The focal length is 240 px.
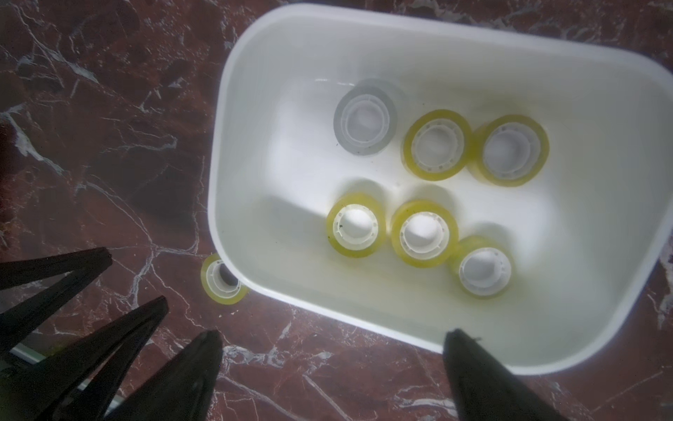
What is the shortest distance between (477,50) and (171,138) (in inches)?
9.98

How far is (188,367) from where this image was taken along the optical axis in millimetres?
76

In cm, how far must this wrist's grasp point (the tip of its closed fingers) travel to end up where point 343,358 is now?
16.3

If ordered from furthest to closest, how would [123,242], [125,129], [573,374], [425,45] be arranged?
[123,242], [125,129], [573,374], [425,45]

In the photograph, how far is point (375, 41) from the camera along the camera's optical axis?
0.142 m

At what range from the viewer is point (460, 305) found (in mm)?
172

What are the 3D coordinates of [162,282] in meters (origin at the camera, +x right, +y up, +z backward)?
(-0.182, -0.076, -0.256)

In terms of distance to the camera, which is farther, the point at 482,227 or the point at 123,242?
the point at 123,242

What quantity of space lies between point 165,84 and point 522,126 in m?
0.297

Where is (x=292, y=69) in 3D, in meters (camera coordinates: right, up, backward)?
(-0.029, 0.097, -0.180)

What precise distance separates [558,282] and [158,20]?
1.234ft

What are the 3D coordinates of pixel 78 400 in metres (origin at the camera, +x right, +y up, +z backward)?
(-0.142, -0.102, -0.133)

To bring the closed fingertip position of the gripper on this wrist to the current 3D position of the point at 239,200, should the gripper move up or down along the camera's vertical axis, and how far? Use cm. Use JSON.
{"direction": "up", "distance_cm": 5.5}

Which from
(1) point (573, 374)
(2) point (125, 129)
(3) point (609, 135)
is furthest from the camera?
(2) point (125, 129)

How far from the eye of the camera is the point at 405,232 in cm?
20.0

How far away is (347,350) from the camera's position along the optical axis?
0.230 meters

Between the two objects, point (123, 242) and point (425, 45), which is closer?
point (425, 45)

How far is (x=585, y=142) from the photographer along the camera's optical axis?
0.552 feet

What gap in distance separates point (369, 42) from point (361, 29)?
1.4cm

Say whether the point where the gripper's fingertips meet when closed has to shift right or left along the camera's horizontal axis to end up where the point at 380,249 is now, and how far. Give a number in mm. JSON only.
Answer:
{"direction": "right", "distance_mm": 41}

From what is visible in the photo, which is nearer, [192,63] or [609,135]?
[609,135]

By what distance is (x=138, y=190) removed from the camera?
243 mm

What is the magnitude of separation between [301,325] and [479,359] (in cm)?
18.8

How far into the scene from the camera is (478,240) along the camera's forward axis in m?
0.183

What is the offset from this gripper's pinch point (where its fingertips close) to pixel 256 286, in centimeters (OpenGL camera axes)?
(-5.0, 0.1, -6.3)

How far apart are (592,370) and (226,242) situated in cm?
30.6

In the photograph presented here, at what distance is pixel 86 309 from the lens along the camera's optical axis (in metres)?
0.281
